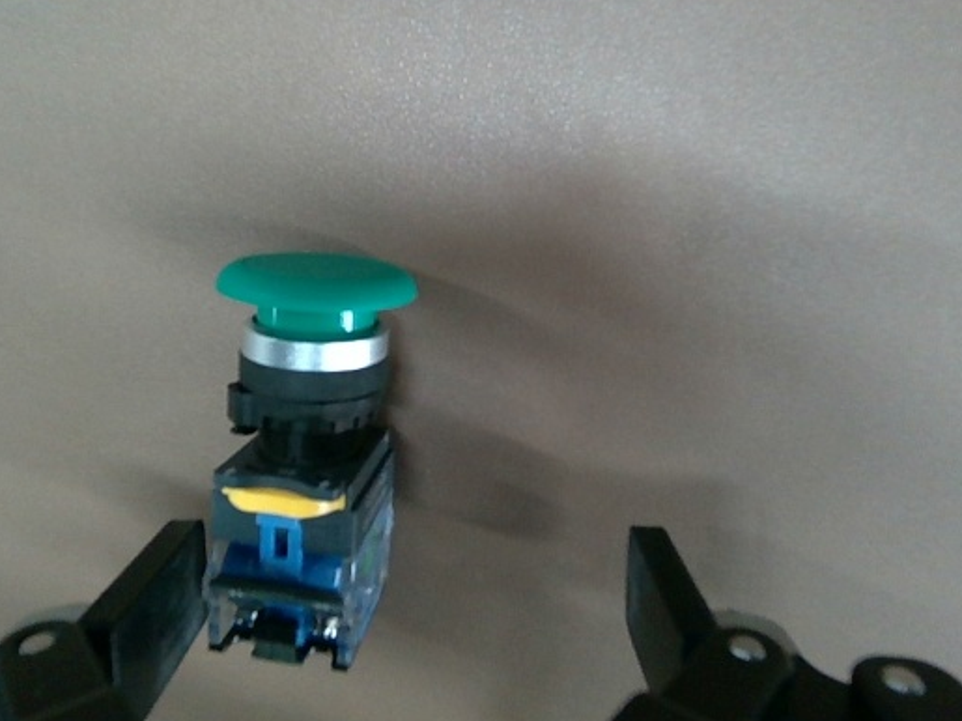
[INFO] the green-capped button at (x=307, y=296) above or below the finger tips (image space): above
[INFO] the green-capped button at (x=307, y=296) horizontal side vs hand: left
